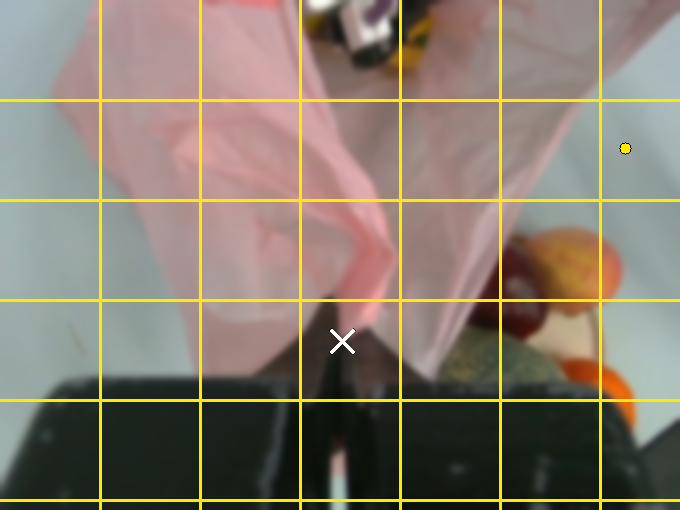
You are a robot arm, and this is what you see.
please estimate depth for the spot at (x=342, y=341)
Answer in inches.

4.1

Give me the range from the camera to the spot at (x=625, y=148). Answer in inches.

17.5

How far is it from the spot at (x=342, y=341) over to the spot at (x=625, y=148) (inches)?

18.9

